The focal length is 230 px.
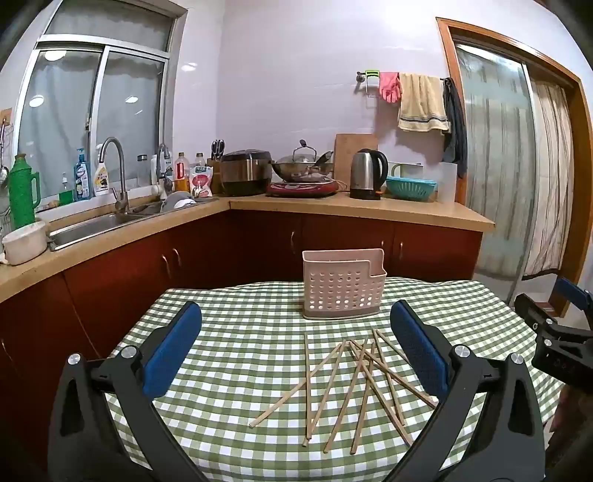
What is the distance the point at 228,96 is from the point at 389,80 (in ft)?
3.849

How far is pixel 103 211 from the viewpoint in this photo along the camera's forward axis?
83.9 centimetres

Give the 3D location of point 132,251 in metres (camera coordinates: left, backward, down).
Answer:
(0.503, -0.567, 0.038)

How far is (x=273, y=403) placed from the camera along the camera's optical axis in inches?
11.00

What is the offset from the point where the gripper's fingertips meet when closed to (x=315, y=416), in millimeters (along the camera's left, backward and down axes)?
(-27, -123, 218)

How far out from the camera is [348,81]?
1.138 meters

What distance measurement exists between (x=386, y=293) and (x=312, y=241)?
404mm

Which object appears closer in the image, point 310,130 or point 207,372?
point 207,372

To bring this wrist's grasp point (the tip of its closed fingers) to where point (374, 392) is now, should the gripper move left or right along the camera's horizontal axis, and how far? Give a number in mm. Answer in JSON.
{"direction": "right", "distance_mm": 123}

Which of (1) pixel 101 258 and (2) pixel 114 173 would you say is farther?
(2) pixel 114 173

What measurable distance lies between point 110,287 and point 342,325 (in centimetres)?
64.3

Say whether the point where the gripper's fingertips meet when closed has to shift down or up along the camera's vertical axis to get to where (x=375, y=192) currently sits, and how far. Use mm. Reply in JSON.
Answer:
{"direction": "up", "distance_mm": 243}

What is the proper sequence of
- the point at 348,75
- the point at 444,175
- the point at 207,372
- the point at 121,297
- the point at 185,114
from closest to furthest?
the point at 207,372
the point at 121,297
the point at 444,175
the point at 348,75
the point at 185,114

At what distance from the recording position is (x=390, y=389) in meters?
0.288

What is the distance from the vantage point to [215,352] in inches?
15.12

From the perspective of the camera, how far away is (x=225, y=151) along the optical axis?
1594 millimetres

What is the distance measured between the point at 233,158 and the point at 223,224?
1.123 ft

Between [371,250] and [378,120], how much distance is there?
1.021 metres

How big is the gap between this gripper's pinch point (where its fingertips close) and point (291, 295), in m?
0.476

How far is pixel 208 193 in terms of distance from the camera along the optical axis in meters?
1.173

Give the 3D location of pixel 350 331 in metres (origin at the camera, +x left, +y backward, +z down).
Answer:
(-0.112, -0.448, 0.194)

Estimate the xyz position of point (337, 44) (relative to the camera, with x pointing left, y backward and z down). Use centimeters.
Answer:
(-26.4, -106.9, -127.4)

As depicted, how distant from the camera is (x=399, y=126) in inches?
42.07

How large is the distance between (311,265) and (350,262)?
8.0 cm

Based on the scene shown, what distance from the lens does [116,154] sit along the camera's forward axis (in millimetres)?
1003

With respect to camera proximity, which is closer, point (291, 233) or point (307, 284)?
point (307, 284)

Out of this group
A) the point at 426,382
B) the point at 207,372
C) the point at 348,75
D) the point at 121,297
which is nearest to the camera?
the point at 426,382
